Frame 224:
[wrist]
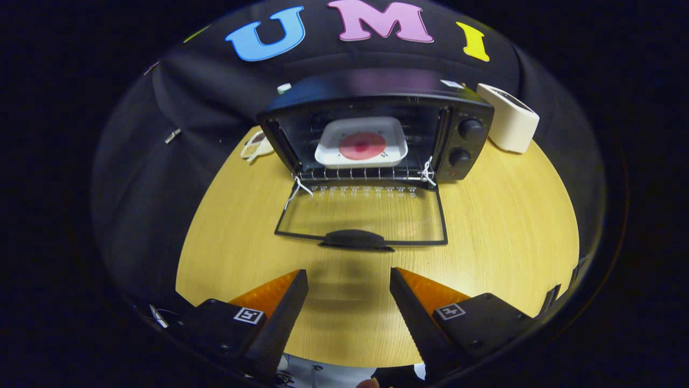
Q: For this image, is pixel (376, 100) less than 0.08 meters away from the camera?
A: no
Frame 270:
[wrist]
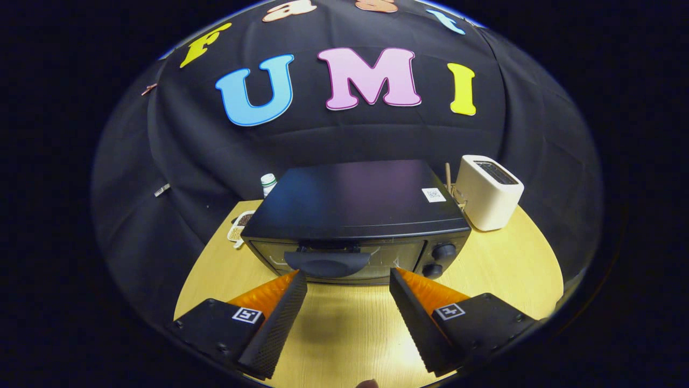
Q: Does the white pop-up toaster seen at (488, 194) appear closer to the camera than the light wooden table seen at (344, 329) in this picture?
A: no
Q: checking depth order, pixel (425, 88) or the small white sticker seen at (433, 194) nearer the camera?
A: small white sticker seen at (433, 194)
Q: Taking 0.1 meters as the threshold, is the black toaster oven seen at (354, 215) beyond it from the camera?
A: yes
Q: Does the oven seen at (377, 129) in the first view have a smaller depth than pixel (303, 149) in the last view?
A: yes
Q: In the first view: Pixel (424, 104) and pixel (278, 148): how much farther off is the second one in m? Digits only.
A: 0.100
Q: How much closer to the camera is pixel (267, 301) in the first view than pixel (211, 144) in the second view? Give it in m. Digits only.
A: 0.469
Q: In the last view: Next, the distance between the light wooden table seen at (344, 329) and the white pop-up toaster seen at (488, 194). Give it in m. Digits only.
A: 0.443
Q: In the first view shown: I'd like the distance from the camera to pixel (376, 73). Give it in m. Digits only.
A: 0.236
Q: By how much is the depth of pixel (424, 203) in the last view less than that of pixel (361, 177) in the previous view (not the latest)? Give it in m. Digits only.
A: 0.045
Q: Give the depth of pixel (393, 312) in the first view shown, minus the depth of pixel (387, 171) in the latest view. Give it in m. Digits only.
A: -0.121
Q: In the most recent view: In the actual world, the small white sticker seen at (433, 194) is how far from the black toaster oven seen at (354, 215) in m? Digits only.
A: 0.123
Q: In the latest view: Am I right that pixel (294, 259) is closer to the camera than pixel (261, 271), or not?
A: yes
